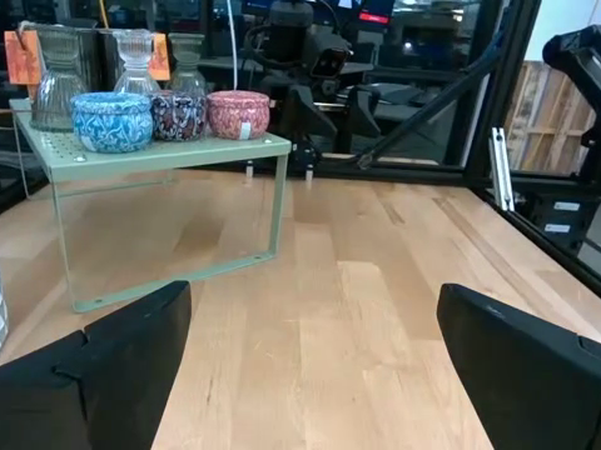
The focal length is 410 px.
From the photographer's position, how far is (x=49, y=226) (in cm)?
48.1

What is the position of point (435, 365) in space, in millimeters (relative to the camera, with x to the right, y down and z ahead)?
(108, 114, 331)

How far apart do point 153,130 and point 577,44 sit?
872mm

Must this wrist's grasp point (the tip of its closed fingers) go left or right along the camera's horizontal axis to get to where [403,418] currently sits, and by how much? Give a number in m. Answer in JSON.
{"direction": "right", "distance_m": 0.068}

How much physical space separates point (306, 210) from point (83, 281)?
32.1cm

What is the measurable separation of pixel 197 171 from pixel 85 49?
0.319 meters

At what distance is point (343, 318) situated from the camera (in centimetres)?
37.7

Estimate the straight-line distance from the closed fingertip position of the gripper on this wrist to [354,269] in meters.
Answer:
0.354

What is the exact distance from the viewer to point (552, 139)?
3.187 meters

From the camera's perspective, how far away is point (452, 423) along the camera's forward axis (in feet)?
0.925

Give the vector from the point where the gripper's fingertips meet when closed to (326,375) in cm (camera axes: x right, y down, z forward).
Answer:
(1.6, 9.5, 19.9)

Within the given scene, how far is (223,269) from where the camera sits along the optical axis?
428mm

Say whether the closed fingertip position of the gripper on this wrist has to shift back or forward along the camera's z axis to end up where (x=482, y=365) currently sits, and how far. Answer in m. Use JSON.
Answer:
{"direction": "back", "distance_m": 0.021}

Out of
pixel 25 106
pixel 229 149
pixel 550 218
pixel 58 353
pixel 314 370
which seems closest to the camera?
pixel 58 353

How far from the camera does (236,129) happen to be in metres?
0.382

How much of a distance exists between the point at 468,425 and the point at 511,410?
0.777ft

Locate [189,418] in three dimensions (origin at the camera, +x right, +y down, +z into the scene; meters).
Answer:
(-0.073, 0.128, 0.260)

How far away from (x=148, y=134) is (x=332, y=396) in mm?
252

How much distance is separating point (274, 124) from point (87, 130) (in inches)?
10.41

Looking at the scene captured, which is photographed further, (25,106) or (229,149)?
(25,106)

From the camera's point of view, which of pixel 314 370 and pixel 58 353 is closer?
pixel 58 353

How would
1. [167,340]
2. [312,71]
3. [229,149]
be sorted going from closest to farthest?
[167,340]
[229,149]
[312,71]

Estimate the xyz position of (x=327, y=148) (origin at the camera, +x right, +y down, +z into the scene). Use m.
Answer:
(0.049, -0.146, 0.776)

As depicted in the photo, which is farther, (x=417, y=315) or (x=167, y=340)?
(x=417, y=315)

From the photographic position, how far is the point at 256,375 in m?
0.301

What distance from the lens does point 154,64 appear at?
448 mm

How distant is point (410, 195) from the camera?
2.303 ft
